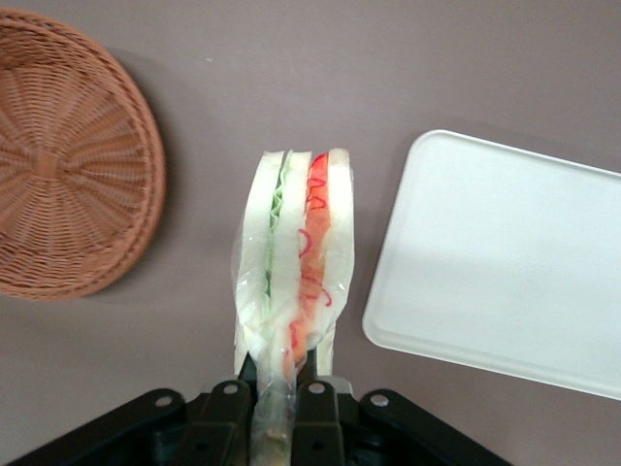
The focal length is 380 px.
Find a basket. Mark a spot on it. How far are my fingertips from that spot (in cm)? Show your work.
Where the fingertips would meet: at (285, 358), depth ≈ 16.3 cm
Basket: at (82, 175), depth ≈ 42.5 cm
Ahead = object depth − fingertip depth = 42.5 − 16.3 = 26.2 cm
Right of the fingertips ≈ -24.9 cm
Down from the fingertips ≈ -12.4 cm
Total distance = √(ahead² + right² + down²) = √(26.2² + (-24.9)² + (-12.4)²) = 38.2 cm
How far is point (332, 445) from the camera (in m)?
0.085
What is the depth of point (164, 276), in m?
0.462
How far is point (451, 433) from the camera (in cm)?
9.5
